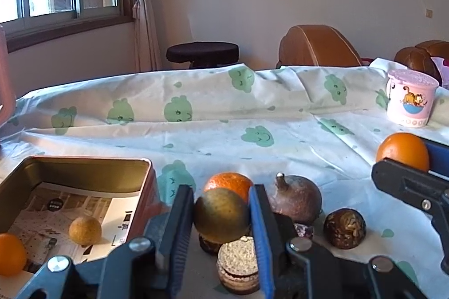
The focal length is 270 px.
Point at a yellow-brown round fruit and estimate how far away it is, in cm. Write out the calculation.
Position in the image: (222, 216)
Opposite edges: (221, 187), (221, 243)
Span in the image = 243 - 187 = 56 px
Physical span ≈ 2.4 cm
Depth = focal length × physical span / span in the image = 270 × 2.4 / 56 = 11.6 cm
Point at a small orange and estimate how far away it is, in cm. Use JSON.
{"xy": [404, 148], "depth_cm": 12.3}
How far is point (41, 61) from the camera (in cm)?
121.7
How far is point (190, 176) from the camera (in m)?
0.288
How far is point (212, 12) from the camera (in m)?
2.410
